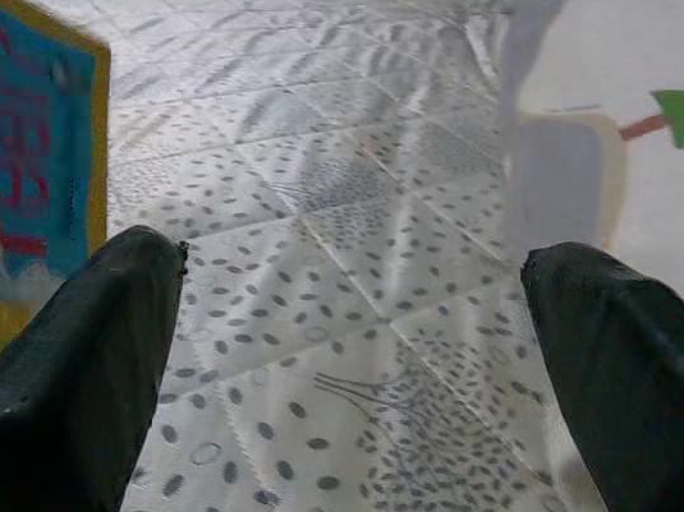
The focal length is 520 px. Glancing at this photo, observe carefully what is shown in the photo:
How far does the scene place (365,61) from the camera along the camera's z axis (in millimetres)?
595

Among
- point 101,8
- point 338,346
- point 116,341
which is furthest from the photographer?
point 101,8

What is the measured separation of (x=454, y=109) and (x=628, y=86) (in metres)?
0.28

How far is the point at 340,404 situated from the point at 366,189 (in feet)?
0.60

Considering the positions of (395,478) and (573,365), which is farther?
(395,478)

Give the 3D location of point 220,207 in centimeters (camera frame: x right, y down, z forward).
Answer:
(-8.0, -3.2, 34.0)

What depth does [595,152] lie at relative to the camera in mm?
233

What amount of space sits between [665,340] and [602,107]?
0.692 ft

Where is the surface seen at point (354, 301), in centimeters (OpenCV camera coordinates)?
(0.7, 2.5, 28.5)

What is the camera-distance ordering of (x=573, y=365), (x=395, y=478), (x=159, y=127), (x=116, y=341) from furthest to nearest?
(x=159, y=127)
(x=395, y=478)
(x=573, y=365)
(x=116, y=341)

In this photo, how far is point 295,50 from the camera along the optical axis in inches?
23.88

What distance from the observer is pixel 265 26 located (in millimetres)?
672

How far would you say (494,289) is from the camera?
12.07 inches

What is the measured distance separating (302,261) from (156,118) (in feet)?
0.73

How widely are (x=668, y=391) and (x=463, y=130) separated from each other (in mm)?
434

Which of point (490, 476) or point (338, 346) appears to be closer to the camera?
point (490, 476)

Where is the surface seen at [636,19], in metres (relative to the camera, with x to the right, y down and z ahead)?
(0.156, -0.126, 0.279)

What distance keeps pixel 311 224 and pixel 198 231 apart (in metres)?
0.07

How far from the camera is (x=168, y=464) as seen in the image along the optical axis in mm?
204

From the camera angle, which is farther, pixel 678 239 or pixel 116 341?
pixel 678 239

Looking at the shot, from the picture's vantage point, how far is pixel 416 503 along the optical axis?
0.20m

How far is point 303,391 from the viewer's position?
237 millimetres

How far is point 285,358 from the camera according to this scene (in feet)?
0.82
